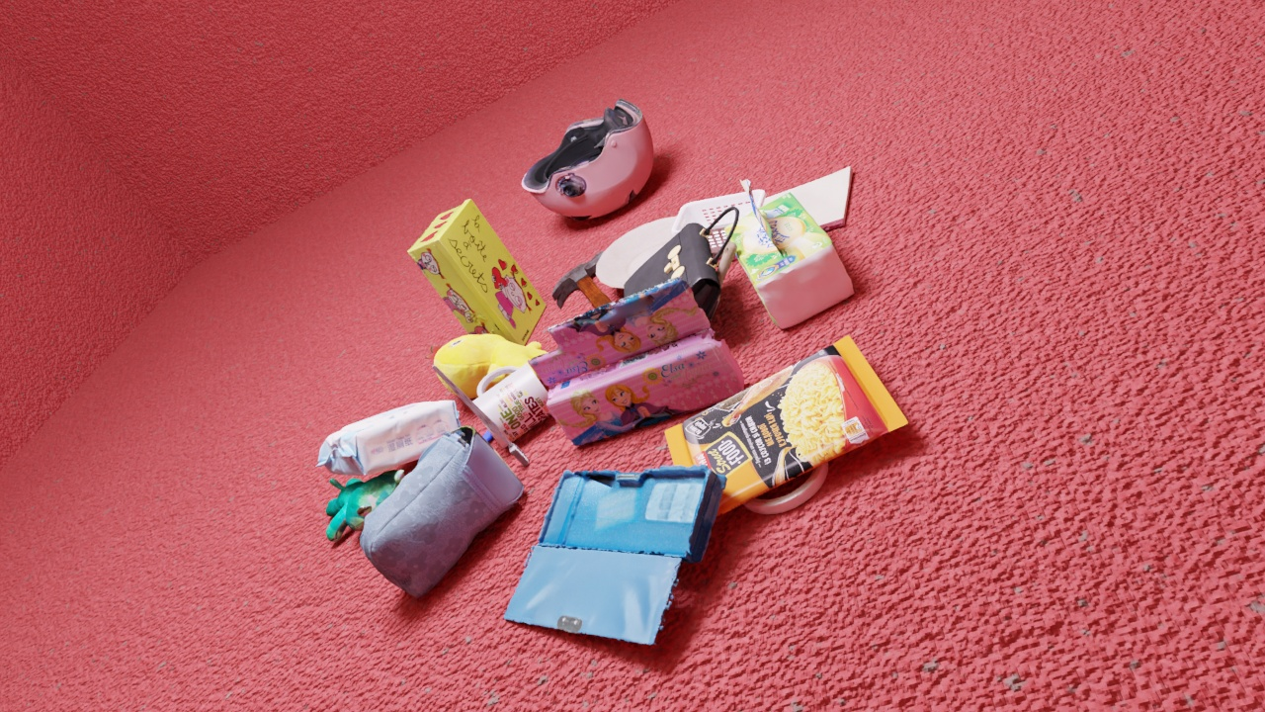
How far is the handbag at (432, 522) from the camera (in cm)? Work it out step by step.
Opposite edges: (496, 452), (379, 572)
Physical size ≈ 19.6 cm
Size in pixels = √((496 - 379)² + (572 - 452)²) = 168 px
Focal length ≈ 910 px
Depth = focal length · physical size / size in pixels = 910 · 19.6 / 168 = 106.2 cm
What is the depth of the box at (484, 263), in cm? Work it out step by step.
Opposite edges: (434, 218), (527, 344)
Physical size ≈ 24.3 cm
Size in pixels = √((527 - 434)² + (344 - 218)²) = 157 px
Depth = focal length · physical size / size in pixels = 910 · 24.3 / 157 = 140.8 cm
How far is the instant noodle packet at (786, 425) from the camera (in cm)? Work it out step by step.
Opposite edges: (673, 463), (867, 361)
Physical size ≈ 21.8 cm
Size in pixels = √((867 - 673)² + (463 - 361)²) = 219 px
Depth = focal length · physical size / size in pixels = 910 · 21.8 / 219 = 90.6 cm
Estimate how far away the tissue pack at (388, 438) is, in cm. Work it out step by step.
Opposite edges: (316, 463), (459, 416)
Physical size ≈ 20.5 cm
Size in pixels = √((459 - 316)² + (463 - 416)²) = 151 px
Depth = focal length · physical size / size in pixels = 910 · 20.5 / 151 = 123.5 cm
